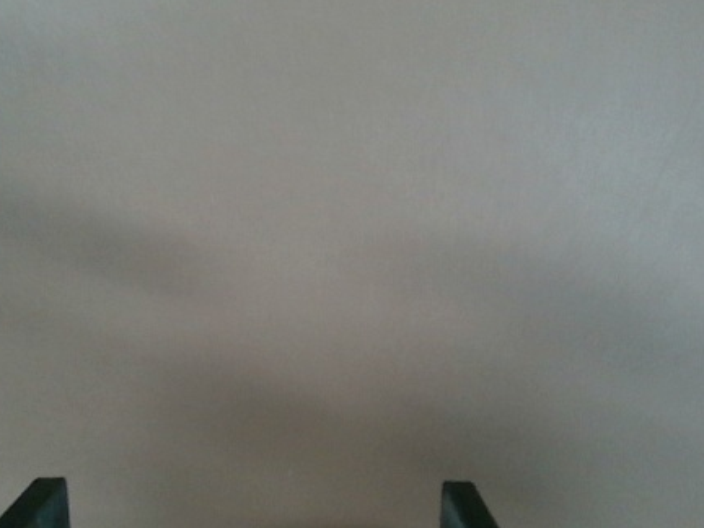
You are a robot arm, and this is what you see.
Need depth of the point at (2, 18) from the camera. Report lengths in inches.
11.7 in
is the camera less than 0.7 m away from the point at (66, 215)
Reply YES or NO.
YES
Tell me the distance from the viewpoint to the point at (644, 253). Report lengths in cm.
35.5 cm
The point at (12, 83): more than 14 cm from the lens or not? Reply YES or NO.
YES
